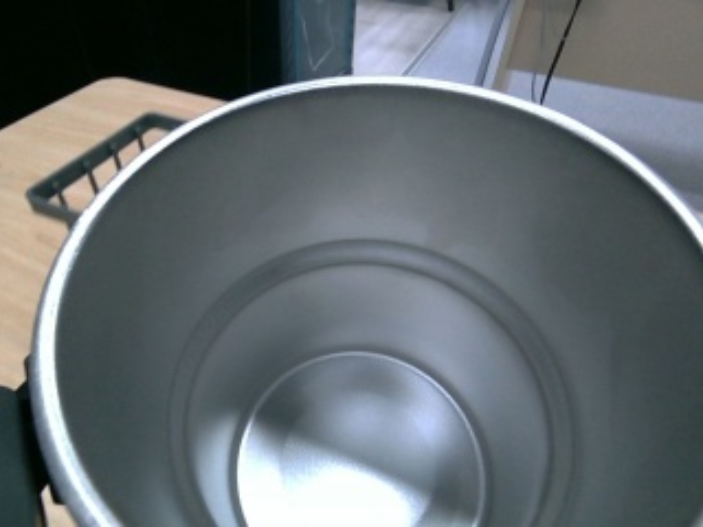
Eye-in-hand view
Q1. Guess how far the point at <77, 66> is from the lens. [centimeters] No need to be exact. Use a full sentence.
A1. The distance from the camera to the point at <77, 66> is 118 cm.

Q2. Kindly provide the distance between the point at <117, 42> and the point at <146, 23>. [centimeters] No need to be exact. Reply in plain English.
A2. Straight-line distance, the point at <117, 42> to the point at <146, 23>: 10 cm.

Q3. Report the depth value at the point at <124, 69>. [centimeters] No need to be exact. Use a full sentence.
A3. Seen from the camera, the point at <124, 69> lies at a depth of 132 cm.

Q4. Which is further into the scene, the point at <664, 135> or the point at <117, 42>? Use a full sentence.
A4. Ranking the point at <664, 135> and the point at <117, 42> by depth, the farther comes out as the point at <664, 135>.

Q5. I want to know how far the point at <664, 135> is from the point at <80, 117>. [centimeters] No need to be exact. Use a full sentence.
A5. The 3D distance between the point at <664, 135> and the point at <80, 117> comes to 205 cm.

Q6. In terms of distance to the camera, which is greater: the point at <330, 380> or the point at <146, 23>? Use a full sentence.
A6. Measured from the camera, the farther of the point at <330, 380> and the point at <146, 23> is the point at <146, 23>.

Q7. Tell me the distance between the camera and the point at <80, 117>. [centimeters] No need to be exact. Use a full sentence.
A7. Seen from the camera, the point at <80, 117> lies at a depth of 46 cm.

